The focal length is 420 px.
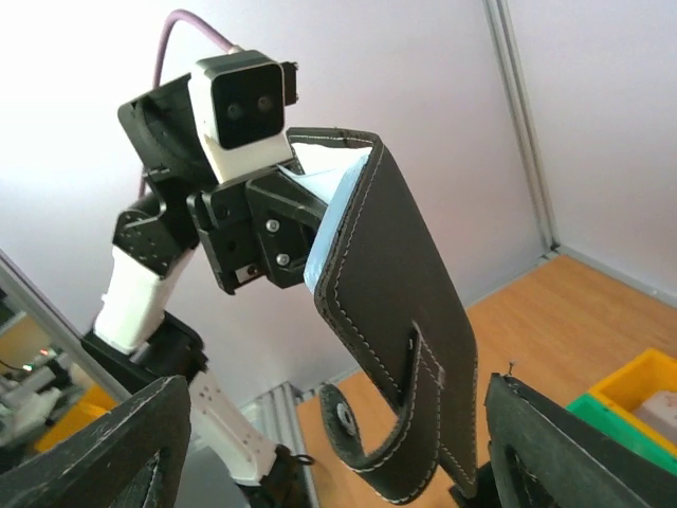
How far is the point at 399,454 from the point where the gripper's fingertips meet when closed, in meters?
0.023

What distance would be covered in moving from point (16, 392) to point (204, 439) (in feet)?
2.488

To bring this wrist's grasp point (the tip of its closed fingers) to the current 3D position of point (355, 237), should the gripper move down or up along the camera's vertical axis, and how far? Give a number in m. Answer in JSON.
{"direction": "up", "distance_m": 0.038}

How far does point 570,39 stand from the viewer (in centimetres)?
67.9

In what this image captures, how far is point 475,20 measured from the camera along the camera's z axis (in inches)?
31.03

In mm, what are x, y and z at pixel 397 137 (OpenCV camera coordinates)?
(124, -228, 835)

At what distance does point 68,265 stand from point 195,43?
46.4 cm

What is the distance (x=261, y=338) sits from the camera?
3.035ft

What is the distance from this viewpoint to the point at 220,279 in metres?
0.248

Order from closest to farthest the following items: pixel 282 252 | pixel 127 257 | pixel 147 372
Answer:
pixel 282 252 < pixel 127 257 < pixel 147 372

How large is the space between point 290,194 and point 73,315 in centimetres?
78.8

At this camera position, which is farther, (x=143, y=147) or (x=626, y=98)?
(x=626, y=98)

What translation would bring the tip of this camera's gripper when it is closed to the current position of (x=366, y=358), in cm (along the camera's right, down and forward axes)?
(0.7, -0.6, 1.1)

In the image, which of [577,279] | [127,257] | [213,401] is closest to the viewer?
[127,257]

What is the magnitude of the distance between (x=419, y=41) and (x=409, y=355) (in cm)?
79.4

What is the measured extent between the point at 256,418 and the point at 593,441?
3.155ft

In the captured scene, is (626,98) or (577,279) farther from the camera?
(577,279)

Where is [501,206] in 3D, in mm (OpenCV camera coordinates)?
(385, -102, 959)

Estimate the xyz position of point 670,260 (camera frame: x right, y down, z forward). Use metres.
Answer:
(0.582, 0.017, 0.715)

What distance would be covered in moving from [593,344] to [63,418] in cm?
119.1

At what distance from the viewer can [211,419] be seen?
0.556 meters

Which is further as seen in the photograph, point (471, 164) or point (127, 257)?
point (471, 164)

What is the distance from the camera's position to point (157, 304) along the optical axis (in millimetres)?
431

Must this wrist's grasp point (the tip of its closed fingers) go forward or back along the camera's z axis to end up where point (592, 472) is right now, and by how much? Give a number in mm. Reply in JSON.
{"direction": "back", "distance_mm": 39}

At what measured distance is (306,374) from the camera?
0.992 m

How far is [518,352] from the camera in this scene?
0.783 meters

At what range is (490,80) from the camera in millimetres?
839
